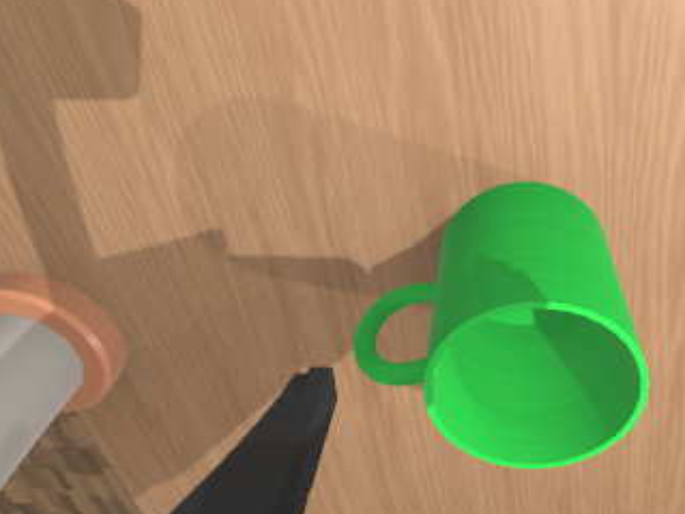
Input: The mug at column 522, row 358 from point column 48, row 370, distance in inches?
Output: 9.8
Input: Which is closer to where the photo was taken from, point column 48, row 370 or point column 565, row 360?
Output: point column 565, row 360
Input: Depth to the mug at column 522, row 358, please. I need it in inches.
Output: 12.0
Input: Depth-wise, which is further back, point column 134, row 420 or point column 331, row 160?
Output: point column 134, row 420
Input: From this vantage point, how far off is point column 374, row 493 in inches?
Output: 16.9
